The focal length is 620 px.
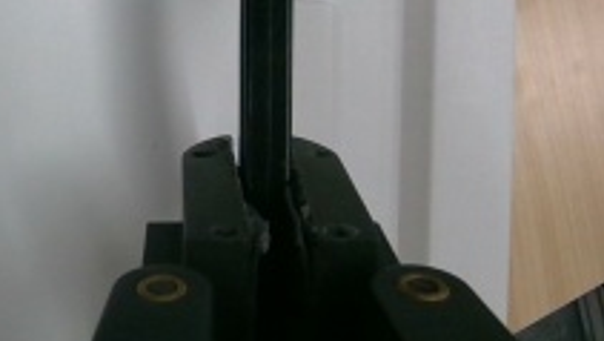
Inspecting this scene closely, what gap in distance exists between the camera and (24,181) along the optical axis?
16.1 cm

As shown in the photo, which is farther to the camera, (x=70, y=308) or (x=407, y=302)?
(x=70, y=308)

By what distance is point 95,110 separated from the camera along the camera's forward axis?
6.70 inches

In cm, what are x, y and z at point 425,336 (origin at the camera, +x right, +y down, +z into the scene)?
(1.2, 1.7, 6.7)

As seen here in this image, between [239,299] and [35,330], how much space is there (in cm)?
11.1

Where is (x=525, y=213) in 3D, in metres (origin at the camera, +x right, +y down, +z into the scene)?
(0.112, 0.022, 0.340)

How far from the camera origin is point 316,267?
7.9 centimetres

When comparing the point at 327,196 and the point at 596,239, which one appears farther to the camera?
the point at 596,239

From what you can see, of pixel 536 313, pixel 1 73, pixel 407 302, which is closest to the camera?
pixel 407 302

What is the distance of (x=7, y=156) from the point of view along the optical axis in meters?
0.159

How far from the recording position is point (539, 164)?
0.345 m

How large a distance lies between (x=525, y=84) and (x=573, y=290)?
11.4 centimetres

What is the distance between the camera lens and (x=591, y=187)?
1.196 ft

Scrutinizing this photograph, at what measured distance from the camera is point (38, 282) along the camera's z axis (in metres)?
0.164

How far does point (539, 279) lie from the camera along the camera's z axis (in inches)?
13.62

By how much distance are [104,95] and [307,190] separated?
102 millimetres

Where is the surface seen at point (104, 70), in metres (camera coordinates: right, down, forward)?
(-0.056, -0.029, 0.171)

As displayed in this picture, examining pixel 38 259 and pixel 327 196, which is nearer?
pixel 327 196

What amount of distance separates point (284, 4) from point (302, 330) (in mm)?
44

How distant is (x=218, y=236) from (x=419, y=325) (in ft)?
0.085

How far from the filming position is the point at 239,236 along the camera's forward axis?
7.8 cm

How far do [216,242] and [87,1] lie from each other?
0.118m

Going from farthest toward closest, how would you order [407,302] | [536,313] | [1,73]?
[536,313]
[1,73]
[407,302]
